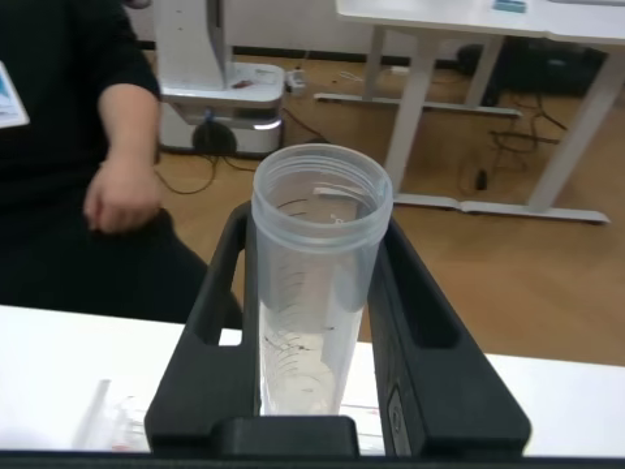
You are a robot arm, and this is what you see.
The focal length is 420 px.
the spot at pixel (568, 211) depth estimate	178 cm
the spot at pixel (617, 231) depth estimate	177 cm
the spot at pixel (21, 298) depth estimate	52 cm
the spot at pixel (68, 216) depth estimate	61 cm
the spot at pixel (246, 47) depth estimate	301 cm
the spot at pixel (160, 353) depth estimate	35 cm
